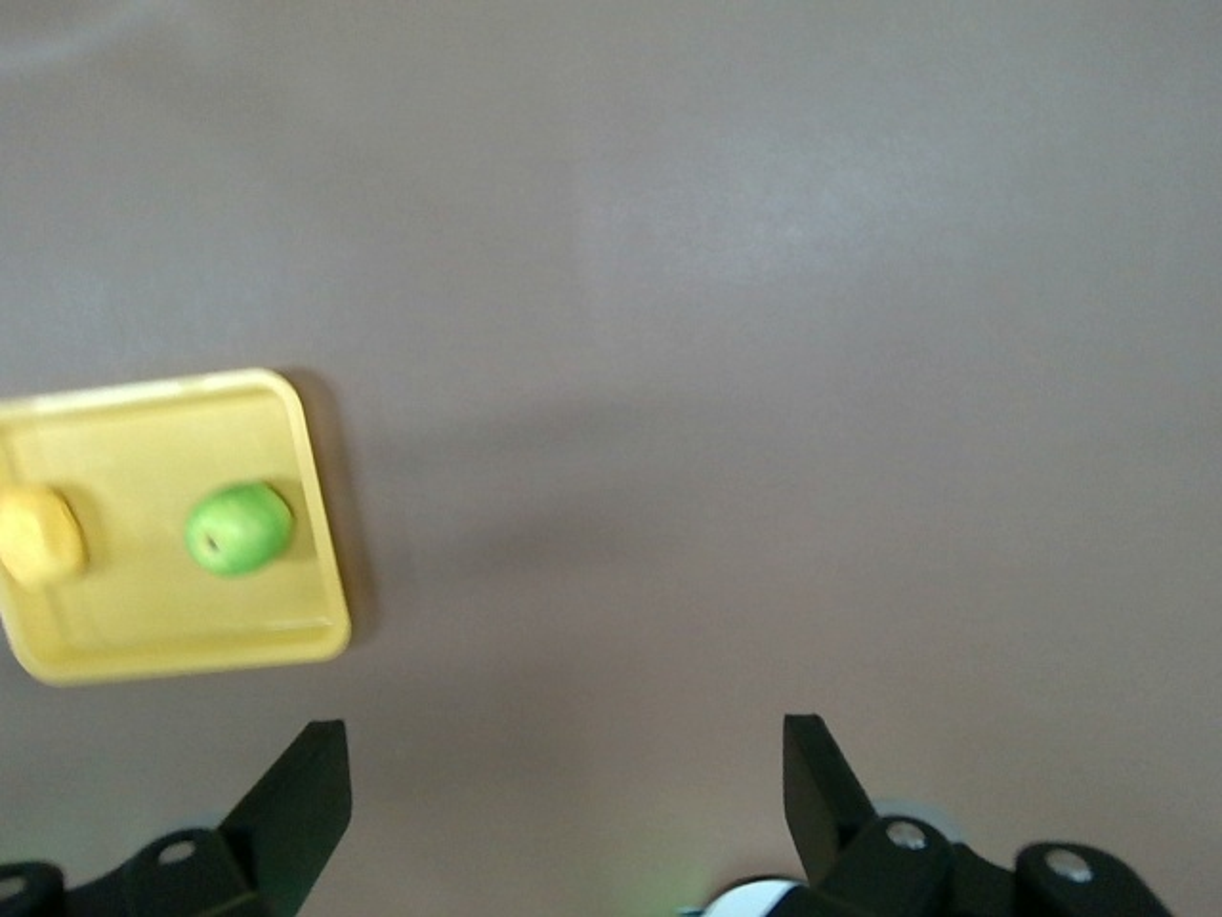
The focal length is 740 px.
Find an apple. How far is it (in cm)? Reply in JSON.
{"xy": [239, 528], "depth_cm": 60.6}
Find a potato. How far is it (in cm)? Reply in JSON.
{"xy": [37, 535], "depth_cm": 64.3}
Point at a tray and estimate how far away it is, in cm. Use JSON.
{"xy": [193, 646], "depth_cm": 69.3}
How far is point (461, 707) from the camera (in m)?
0.70
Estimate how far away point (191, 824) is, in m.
0.76
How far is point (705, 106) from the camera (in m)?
0.57
